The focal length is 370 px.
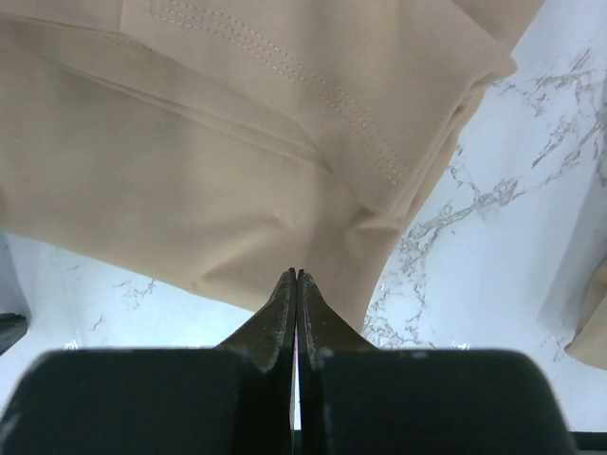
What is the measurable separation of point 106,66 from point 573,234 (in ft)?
0.783

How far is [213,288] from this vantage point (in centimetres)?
18.8

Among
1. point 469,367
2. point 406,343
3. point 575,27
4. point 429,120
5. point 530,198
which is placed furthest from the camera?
point 406,343

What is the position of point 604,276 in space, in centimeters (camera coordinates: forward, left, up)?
(19.1, -15.7, -2.5)

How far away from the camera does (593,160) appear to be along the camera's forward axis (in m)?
0.180

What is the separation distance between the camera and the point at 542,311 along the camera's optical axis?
0.688 ft

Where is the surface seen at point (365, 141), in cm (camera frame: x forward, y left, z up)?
(13.8, -2.4, 3.2)

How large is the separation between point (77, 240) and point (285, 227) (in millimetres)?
102

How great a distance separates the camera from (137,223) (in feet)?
0.585

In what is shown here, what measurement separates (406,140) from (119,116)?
0.411 ft

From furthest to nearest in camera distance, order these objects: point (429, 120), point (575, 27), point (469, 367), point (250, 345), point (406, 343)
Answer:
point (406, 343) → point (575, 27) → point (429, 120) → point (250, 345) → point (469, 367)

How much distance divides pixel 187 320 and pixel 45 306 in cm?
7.9

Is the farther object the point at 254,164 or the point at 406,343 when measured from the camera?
the point at 406,343

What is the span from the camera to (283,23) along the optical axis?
129 mm

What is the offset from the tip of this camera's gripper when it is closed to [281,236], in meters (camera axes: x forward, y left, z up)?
(0.035, 0.008, 0.017)

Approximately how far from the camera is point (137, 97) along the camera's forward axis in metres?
0.160

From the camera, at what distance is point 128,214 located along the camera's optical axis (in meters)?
0.177

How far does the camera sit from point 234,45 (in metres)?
0.132

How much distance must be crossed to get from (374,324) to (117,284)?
145 millimetres

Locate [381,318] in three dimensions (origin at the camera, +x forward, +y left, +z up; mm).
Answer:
(211, -45, -52)

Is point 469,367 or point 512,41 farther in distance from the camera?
point 512,41

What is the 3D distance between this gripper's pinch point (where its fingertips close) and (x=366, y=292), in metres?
0.049

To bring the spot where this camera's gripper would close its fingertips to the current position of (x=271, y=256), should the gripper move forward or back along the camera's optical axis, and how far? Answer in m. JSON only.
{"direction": "forward", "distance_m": 0.037}

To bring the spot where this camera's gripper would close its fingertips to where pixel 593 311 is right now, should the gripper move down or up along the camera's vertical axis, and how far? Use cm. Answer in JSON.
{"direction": "down", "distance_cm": 2.1}

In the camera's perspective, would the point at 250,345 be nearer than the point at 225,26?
Yes

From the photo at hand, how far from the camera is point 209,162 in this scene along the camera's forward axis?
0.173m

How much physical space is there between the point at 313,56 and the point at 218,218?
87 millimetres
